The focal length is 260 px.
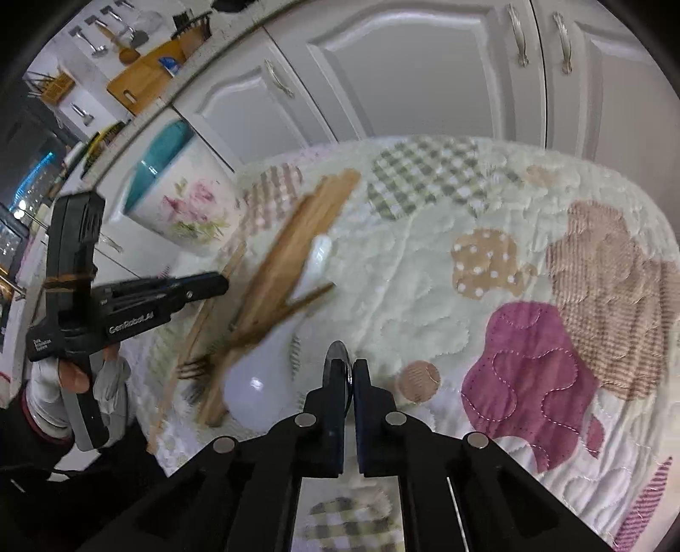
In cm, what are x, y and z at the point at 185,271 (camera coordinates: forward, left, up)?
(28.5, 19.7, 3.7)

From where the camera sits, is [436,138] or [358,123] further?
[358,123]

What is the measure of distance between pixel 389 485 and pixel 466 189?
0.629 feet

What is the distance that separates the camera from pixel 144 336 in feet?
0.91

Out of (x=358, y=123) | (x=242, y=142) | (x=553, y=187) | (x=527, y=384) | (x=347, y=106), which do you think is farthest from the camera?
(x=242, y=142)

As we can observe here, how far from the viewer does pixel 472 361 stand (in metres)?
0.12

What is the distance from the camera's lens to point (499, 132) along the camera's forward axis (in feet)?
1.07

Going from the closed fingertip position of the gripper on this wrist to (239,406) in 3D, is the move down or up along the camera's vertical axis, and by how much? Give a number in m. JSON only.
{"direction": "down", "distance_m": 0.034}

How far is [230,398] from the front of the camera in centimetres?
15.9

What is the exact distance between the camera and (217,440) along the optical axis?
0.07 metres

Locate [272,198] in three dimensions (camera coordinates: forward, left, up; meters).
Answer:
(0.262, 0.077, 0.112)

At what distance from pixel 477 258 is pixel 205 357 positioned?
206 millimetres

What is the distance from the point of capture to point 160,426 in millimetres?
190

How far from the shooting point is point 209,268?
25.8 centimetres

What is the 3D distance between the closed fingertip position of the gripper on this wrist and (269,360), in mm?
59

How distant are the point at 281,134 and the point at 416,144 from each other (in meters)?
0.50

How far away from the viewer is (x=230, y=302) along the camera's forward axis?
0.704 ft

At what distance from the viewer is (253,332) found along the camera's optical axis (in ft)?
0.57

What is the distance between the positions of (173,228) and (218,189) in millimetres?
62

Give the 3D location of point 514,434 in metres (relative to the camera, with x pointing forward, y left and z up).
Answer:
(0.091, -0.080, -0.062)

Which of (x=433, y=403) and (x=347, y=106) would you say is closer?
(x=433, y=403)

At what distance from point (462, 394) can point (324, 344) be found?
0.278 feet

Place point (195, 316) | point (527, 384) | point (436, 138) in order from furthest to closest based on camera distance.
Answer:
point (195, 316)
point (436, 138)
point (527, 384)

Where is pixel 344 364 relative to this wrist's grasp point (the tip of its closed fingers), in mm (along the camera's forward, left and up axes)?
(-5, 0, 6)

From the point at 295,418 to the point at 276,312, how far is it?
0.337 ft

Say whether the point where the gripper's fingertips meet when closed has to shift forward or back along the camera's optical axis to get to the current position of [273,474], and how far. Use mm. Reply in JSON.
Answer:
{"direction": "back", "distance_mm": 73}

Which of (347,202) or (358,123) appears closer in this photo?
(347,202)
